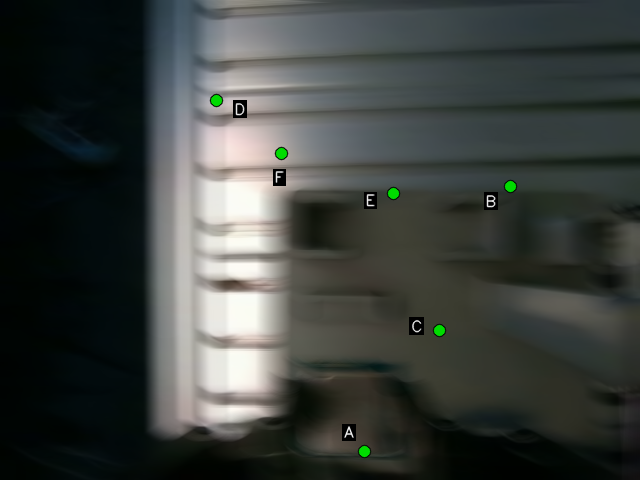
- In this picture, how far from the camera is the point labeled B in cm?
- about 27.2 cm
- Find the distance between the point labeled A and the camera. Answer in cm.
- about 14.4 cm
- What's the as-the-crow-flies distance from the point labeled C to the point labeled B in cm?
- about 11.1 cm
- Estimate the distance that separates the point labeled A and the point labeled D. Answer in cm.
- about 24.7 cm
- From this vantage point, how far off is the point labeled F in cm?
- about 28.2 cm
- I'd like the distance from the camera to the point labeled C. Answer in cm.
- about 26.5 cm
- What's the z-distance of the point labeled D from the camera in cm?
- about 28.6 cm
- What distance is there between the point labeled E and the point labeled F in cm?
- about 8.4 cm
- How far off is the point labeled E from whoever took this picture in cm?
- about 27.0 cm
